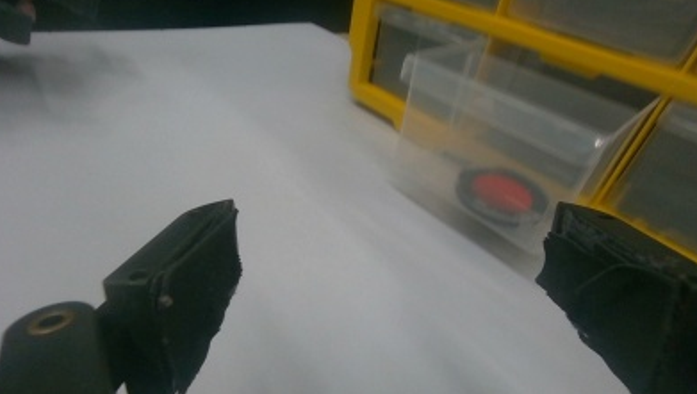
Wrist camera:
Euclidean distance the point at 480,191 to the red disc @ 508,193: 18 millimetres
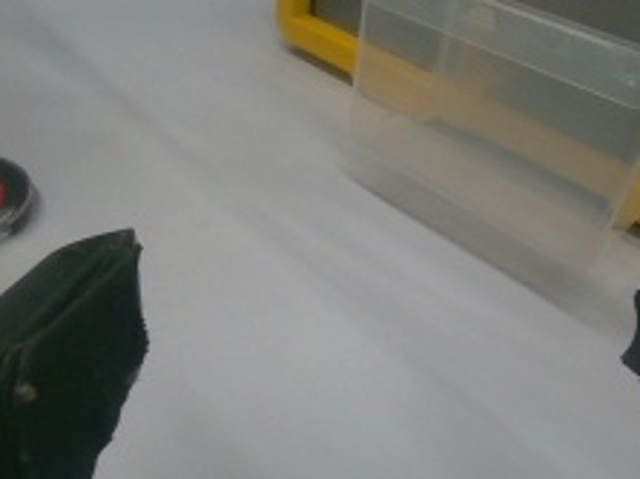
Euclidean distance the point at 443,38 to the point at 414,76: 21 millimetres
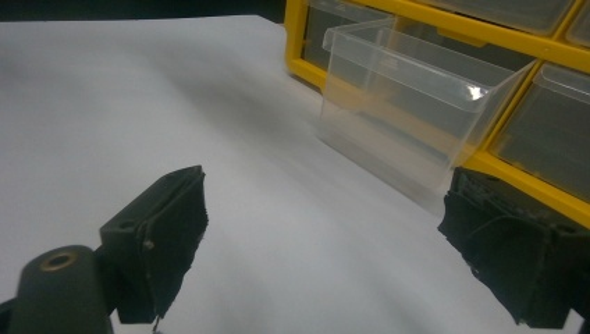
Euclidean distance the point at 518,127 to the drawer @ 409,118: 103 millimetres
